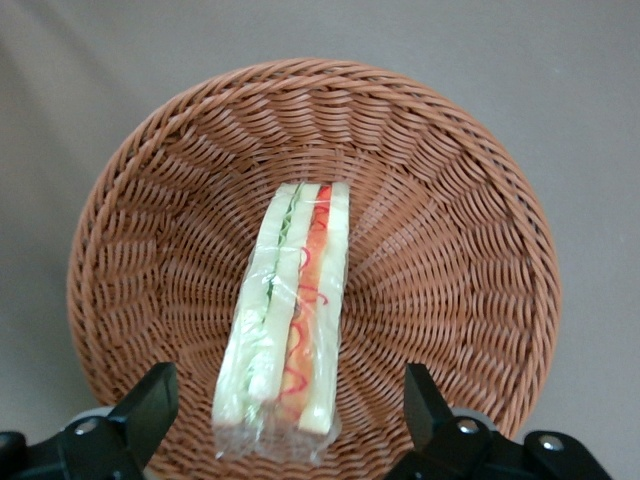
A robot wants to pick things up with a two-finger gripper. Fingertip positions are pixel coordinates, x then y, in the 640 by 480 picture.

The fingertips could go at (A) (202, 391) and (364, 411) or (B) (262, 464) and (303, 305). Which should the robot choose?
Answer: A

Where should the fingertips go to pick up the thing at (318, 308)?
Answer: [[205, 357], [361, 363]]

